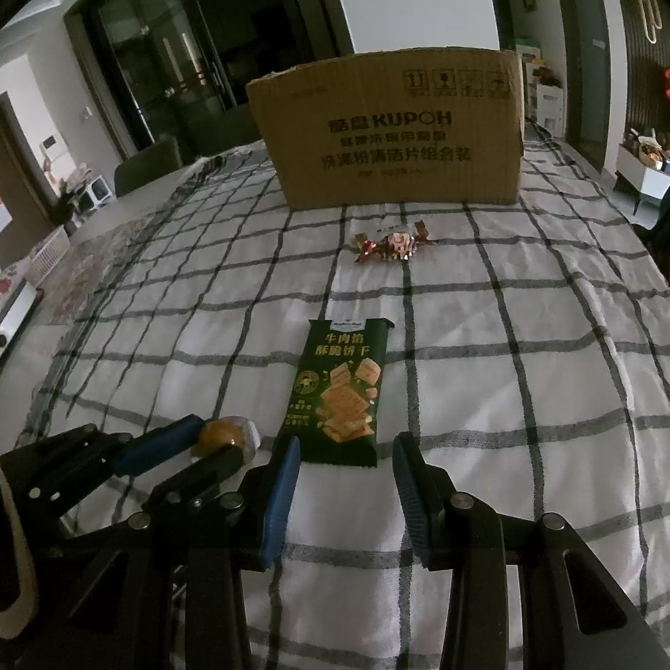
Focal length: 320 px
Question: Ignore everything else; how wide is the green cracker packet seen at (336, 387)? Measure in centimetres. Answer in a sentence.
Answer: Edge to edge, the green cracker packet seen at (336, 387) spans 4.7 cm.

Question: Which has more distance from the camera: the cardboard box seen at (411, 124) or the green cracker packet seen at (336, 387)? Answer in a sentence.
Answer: Comparing how far the green cracker packet seen at (336, 387) and the cardboard box seen at (411, 124) are from the camera, the farther is the cardboard box.

